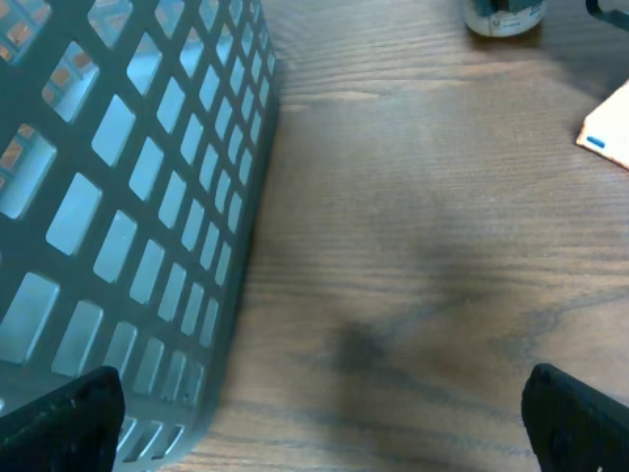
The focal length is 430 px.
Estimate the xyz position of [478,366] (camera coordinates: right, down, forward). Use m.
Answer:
(0.091, 0.072, 0.233)

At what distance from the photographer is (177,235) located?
0.192 meters

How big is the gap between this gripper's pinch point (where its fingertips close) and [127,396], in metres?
0.100

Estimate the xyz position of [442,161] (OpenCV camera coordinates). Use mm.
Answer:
(92, -53, 304)

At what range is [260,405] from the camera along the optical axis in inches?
9.95

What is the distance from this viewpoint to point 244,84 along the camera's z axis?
269 millimetres

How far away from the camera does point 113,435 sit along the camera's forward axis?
9.3 centimetres

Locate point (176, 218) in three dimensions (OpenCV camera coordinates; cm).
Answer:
(-6.1, -0.8, 19.0)

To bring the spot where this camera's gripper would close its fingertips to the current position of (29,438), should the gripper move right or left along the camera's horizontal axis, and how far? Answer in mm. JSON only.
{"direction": "left", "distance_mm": 47}

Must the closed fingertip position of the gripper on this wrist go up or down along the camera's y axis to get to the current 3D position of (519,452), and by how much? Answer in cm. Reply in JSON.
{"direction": "down", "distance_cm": 7.5}

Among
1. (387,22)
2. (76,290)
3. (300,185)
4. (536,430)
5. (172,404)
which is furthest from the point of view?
(387,22)

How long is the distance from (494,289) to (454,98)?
16.0cm

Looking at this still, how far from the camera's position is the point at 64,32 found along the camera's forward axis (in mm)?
129

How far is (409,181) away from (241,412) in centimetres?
18.8

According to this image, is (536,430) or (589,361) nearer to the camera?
(536,430)

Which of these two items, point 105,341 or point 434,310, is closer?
point 105,341

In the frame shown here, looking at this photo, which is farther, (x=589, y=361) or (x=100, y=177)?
(x=589, y=361)

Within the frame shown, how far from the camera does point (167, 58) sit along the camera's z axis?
0.589 ft

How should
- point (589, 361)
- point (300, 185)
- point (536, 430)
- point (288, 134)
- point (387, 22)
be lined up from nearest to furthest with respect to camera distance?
point (536, 430) < point (589, 361) < point (300, 185) < point (288, 134) < point (387, 22)

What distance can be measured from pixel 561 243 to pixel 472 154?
0.285ft

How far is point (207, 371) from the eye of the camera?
23.2 cm

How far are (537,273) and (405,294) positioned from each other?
79 millimetres

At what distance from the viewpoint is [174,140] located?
7.37 inches

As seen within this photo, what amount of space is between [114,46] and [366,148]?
0.687ft

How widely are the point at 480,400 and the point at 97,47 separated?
9.26 inches

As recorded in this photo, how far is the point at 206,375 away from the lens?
0.755ft

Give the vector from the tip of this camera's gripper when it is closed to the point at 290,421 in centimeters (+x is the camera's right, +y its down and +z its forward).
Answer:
(-1.5, 7.3, 14.9)
